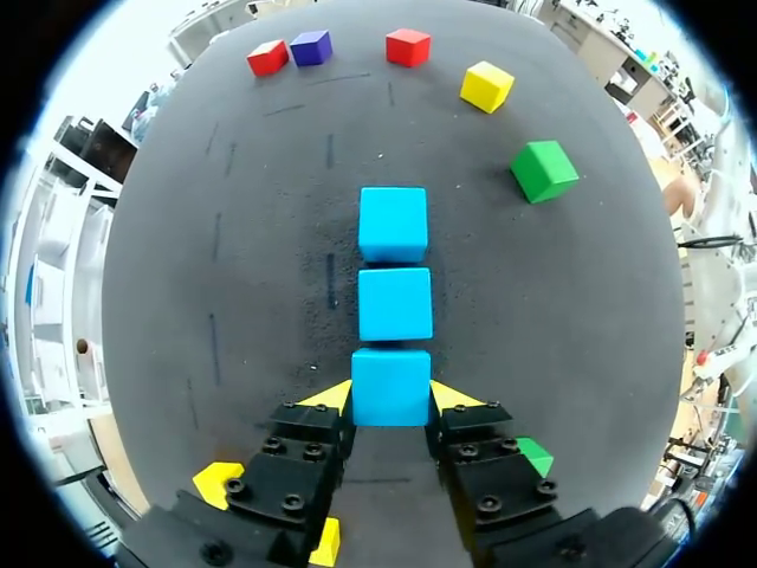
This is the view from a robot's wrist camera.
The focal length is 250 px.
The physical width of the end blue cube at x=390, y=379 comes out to 30 mm.
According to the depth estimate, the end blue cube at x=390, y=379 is 89 mm from the camera.
